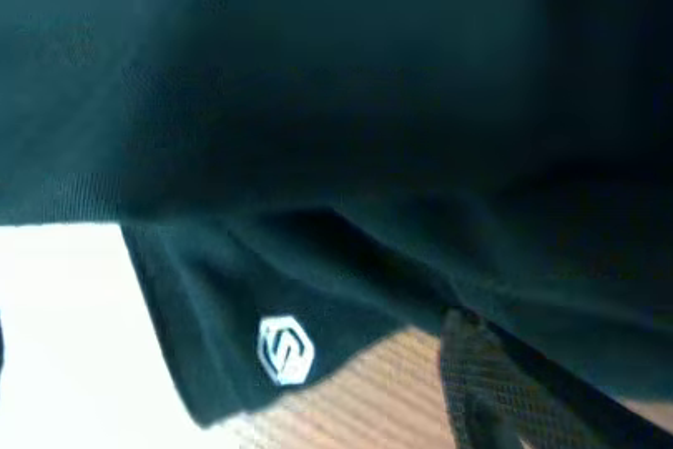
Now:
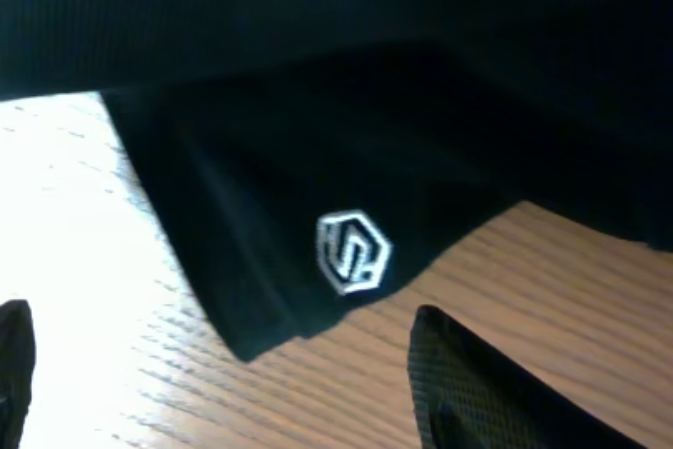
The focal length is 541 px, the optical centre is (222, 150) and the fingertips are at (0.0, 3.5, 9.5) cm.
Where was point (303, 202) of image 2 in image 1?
[250, 308]
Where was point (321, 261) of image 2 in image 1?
[261, 354]
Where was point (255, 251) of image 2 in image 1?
[213, 339]
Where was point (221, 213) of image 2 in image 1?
[190, 310]
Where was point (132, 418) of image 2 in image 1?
out of view
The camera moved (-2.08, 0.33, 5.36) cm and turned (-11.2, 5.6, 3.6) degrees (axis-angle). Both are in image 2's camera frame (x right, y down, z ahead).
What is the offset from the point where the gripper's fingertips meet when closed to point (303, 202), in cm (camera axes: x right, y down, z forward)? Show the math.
Same point in image 1: (250, 308)
Lens distortion: small
Without the rotation = (250, 308) rotated by (11.2, -5.6, -3.6) degrees = (203, 198)
Parallax in x = 203 − 303 = -100 px
Pixels from centre = 203 − 222 = -19 px
Depth = (focal length × move right − pixels from centre × move ahead) / parallax = (541 × (-2.08) − (-19) × 5.36) / (-100) = (-1125.28 − (-101.84)) / (-100) = -1023.44 / (-100) = 10.2 cm
Right of the camera = (x − centre x) × depth / focal length = (303 − 222) × 10.2 / 541 = 1.5 cm
Down from the camera = (y − centre y) × depth / focal length = (202 − 150) × 10.2 / 541 = 1.0 cm
Offset = (right, down, depth) − fingertips = (1.5, 1.0, 10.2) − (0.0, 3.5, 9.5) = (1.5, -2.5, 0.7) cm
Between the fingers? no
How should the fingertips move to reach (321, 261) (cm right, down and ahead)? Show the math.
Same point in image 1: (261, 354)
Lens distortion: small
Without the rotation = (261, 354) rotated by (11.2, -5.6, -3.6) degrees = (216, 239)
Parallax in x = 216 − 321 = -105 px
Pixels from centre = 216 − 222 = -6 px
Depth = (focal length × move right − pixels from centre × move ahead) / parallax = (541 × (-2.08) − (-6) × 5.36) / (-105) = (-1125.28 − (-32.16)) / (-105) = -1093.12 / (-105) = 10.4 cm
Right of the camera = (x − centre x) × depth / focal length = (321 − 222) × 10.4 / 541 = 1.9 cm
Down from the camera = (y − centre y) × depth / focal length = (261 − 150) × 10.4 / 541 = 2.1 cm
Offset = (right, down, depth) − fingertips = (1.9, 2.1, 10.4) − (0.0, 3.5, 9.5) = (1.9, -1.4, 0.9) cm
Between the fingers? maybe
